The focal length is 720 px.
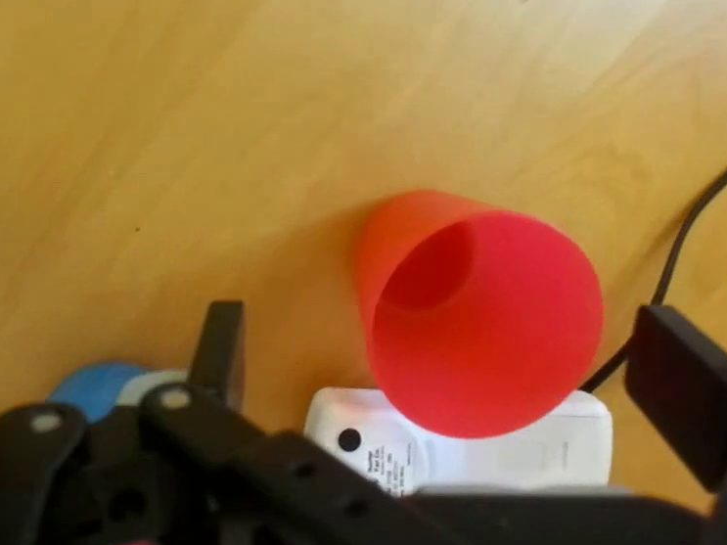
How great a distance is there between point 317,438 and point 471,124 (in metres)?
0.144

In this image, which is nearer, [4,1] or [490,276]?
[4,1]

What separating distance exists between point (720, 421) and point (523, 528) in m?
0.060

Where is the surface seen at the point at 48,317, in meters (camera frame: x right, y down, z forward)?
(-0.131, 0.019, 0.289)

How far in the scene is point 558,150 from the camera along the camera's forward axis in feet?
1.026

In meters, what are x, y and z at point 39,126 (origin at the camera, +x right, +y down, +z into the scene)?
(-0.125, -0.056, 0.265)

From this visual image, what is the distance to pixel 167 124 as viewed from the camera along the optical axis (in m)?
0.275

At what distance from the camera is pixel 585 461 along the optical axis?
327 mm

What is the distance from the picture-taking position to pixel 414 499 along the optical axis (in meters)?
0.099

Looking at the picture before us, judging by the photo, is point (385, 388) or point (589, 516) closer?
point (589, 516)

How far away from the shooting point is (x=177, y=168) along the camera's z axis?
0.923 ft

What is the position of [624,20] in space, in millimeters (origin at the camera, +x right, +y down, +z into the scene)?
(106, -104, 302)

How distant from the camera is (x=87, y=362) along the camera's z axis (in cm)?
29.9

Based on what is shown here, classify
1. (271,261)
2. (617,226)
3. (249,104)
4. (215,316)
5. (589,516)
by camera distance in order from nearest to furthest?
(589,516)
(215,316)
(249,104)
(271,261)
(617,226)

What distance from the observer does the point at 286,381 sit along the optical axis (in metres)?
0.320

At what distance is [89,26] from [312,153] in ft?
0.321

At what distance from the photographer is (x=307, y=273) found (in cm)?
30.6

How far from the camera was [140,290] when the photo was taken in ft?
0.962

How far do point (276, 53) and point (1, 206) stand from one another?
0.408ft

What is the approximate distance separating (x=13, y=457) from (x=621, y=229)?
28.9 cm

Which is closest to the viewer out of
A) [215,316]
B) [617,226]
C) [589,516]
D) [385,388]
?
[589,516]

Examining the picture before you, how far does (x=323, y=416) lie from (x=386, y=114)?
12.5cm

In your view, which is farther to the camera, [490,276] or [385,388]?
[490,276]
